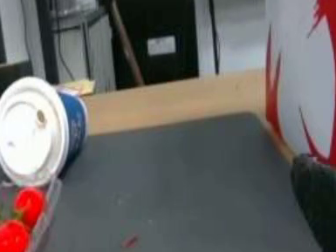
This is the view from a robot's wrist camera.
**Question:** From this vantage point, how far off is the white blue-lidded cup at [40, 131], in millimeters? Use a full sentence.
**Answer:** From where the picture was taken, the white blue-lidded cup at [40, 131] is about 431 mm away.

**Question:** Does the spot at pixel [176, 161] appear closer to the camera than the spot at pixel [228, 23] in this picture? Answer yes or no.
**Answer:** yes

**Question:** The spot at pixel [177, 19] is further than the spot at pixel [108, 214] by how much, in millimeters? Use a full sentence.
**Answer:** From the camera, the spot at pixel [177, 19] is more distant than the spot at pixel [108, 214] by 2420 mm.

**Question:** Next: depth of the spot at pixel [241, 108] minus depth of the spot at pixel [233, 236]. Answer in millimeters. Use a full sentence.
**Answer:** Relative to the camera, the spot at pixel [241, 108] is deeper than the spot at pixel [233, 236] by 295 mm.

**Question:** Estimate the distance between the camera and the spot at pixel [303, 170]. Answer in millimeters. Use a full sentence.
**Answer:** The camera is separated from the spot at pixel [303, 170] by 124 mm.

